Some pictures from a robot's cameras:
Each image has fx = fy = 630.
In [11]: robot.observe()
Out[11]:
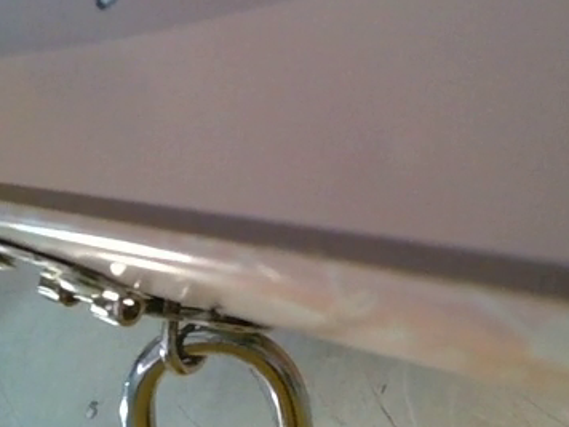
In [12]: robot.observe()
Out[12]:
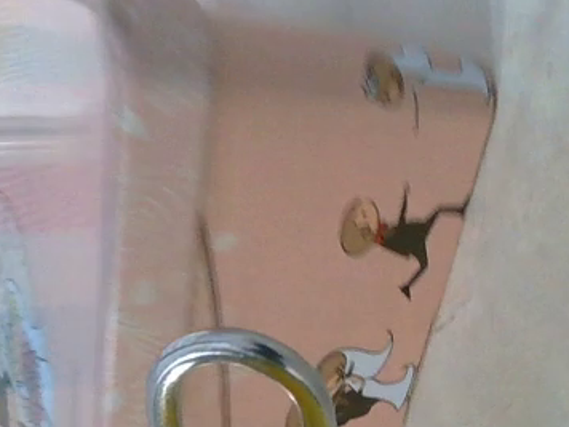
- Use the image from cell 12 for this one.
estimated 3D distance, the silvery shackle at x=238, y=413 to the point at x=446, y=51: 4 in
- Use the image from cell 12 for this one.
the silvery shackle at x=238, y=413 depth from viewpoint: 5 in
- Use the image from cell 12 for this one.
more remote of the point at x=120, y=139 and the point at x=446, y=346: The point at x=446, y=346
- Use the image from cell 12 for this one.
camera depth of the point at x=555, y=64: 5 in
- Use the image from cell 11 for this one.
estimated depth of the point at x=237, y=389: 5 in
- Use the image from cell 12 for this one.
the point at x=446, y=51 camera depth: 6 in
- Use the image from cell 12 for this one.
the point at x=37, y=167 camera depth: 6 in
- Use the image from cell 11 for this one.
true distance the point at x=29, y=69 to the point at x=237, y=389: 4 in
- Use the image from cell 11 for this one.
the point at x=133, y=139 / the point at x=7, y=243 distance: 1 in
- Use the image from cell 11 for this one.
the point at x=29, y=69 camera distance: 2 in
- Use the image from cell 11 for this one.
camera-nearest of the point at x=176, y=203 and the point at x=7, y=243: The point at x=176, y=203
